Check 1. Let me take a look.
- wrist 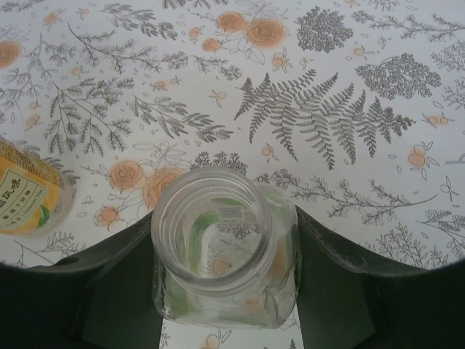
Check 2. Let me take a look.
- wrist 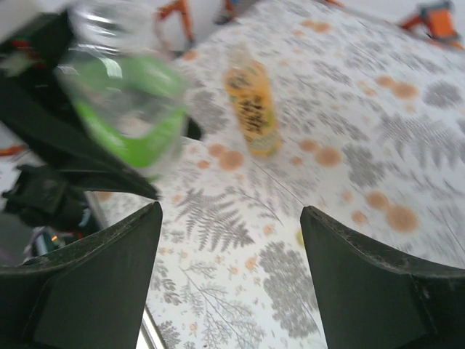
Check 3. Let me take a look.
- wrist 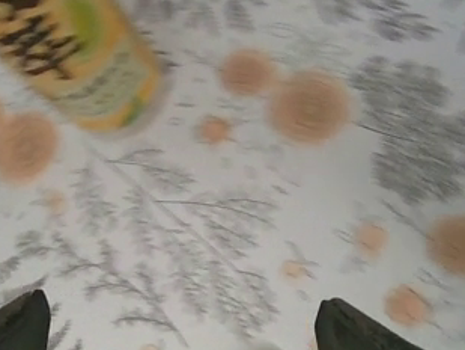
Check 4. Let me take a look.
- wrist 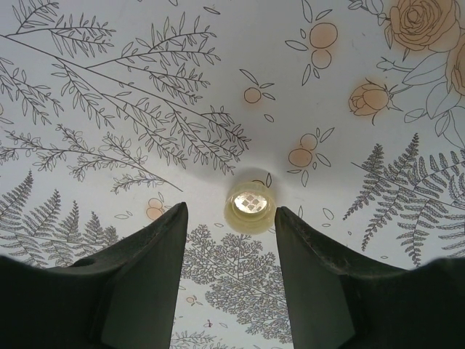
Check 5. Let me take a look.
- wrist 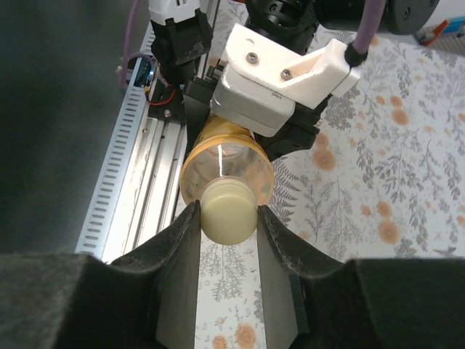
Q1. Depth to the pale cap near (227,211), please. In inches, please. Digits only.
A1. 5.6

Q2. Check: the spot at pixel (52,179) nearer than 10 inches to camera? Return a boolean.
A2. False

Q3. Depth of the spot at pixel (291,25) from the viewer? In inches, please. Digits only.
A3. 8.3

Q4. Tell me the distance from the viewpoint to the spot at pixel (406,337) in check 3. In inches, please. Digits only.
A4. 11.3

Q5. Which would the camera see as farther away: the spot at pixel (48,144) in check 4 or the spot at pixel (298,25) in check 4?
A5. spot at pixel (48,144) in check 4

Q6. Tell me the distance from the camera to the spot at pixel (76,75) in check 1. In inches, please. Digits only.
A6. 11.9

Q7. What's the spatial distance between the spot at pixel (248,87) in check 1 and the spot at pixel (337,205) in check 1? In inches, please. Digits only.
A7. 5.4

